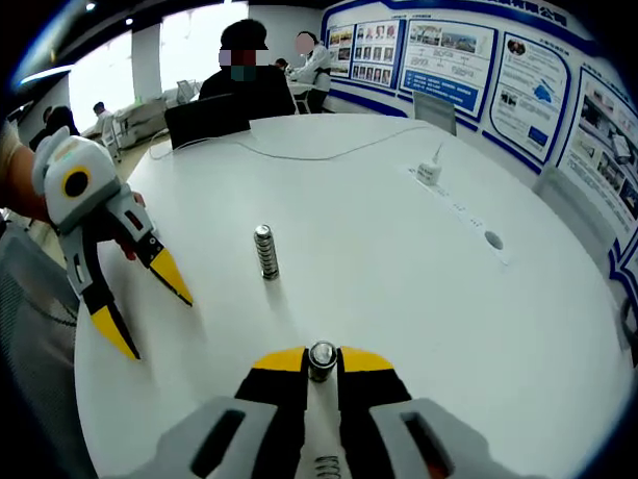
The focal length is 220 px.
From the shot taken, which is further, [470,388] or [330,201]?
[330,201]

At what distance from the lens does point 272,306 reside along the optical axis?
0.595 ft

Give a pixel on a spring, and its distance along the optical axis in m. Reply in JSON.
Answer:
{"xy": [264, 251], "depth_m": 0.175}

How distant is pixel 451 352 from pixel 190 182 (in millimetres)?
434

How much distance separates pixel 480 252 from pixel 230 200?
359mm

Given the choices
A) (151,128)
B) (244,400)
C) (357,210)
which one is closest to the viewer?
(244,400)

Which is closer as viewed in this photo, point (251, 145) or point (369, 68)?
point (251, 145)

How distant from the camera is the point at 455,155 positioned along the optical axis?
54.4 centimetres

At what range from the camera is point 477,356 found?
145mm

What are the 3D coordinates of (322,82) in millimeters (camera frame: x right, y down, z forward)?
(24, -1642, 1876)

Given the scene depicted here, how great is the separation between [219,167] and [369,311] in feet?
1.180

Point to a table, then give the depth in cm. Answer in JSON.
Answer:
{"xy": [268, 180], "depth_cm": 33.2}

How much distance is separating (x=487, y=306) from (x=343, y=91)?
3.938 meters

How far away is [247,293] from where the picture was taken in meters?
0.189

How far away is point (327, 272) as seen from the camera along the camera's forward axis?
21.2cm

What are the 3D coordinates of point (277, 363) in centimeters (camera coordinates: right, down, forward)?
(-1.7, 5.1, 7.9)

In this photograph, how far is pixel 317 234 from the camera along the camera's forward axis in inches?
9.82

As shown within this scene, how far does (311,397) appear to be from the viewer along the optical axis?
0.128m

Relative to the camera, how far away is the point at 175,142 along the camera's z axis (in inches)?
17.35
